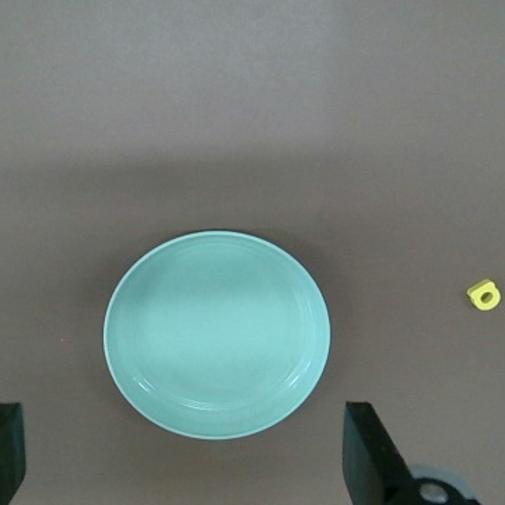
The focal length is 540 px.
[INFO] forward distance from the gripper tips along the approach axis to the glossy mint plate near x=217, y=329 (centimeters): 32
